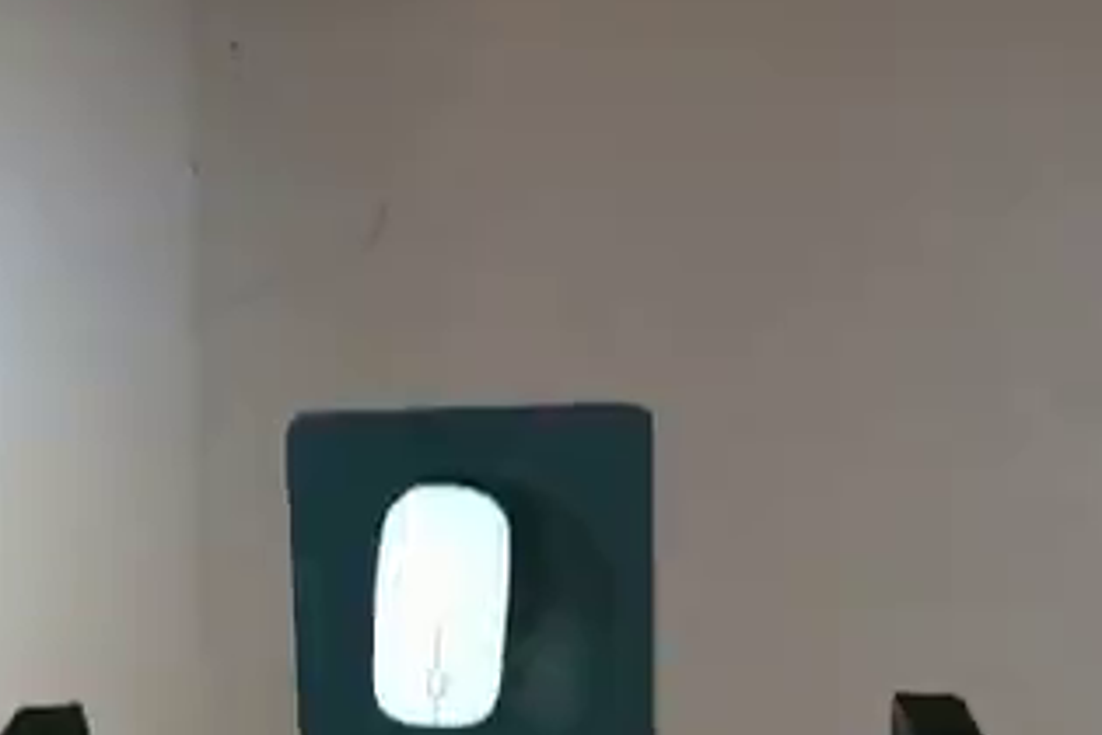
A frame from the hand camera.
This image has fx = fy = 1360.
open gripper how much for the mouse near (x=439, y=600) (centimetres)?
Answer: 5.7 cm
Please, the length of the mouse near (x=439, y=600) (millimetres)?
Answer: 110 mm
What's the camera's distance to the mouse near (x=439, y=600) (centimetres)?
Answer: 59.7 cm
